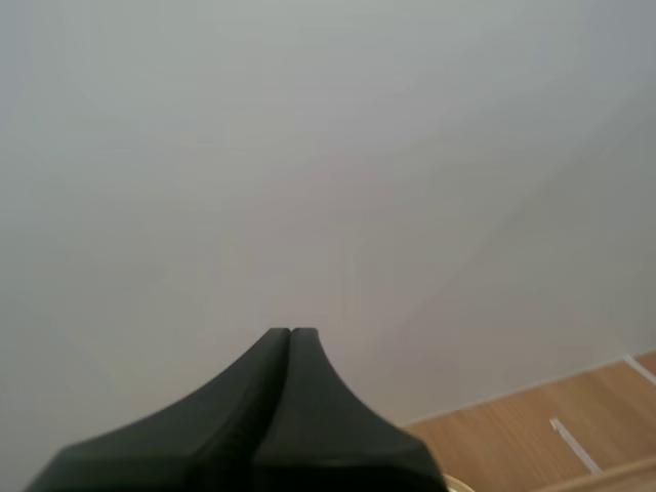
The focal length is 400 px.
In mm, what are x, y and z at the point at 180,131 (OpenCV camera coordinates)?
(-135, -99, 347)

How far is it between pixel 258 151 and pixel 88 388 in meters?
0.34

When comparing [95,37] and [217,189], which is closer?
[95,37]

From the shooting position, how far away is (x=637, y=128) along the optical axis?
428 mm

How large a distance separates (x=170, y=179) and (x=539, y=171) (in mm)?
378

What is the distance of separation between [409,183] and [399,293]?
5.26 inches

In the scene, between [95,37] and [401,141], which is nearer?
[95,37]

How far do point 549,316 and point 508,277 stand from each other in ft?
0.34

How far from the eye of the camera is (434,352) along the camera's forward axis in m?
0.52

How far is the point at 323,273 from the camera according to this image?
437 millimetres

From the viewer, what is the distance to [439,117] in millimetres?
382

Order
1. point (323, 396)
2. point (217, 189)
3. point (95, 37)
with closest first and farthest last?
point (323, 396) → point (95, 37) → point (217, 189)

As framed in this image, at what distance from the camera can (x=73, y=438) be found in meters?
0.48

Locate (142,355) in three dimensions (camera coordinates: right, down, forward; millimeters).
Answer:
(-216, 124, 444)

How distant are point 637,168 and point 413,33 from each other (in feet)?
1.02

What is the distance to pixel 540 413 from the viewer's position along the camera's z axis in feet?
1.79

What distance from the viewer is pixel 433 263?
457 mm

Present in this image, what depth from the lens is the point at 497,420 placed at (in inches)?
21.64

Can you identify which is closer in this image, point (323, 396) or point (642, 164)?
point (323, 396)

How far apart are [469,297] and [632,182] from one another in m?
0.23

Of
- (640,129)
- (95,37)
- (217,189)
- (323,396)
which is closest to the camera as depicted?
(323,396)

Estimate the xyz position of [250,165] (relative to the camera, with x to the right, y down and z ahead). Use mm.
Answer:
(-79, -74, 371)

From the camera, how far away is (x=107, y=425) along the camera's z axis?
1.576 ft
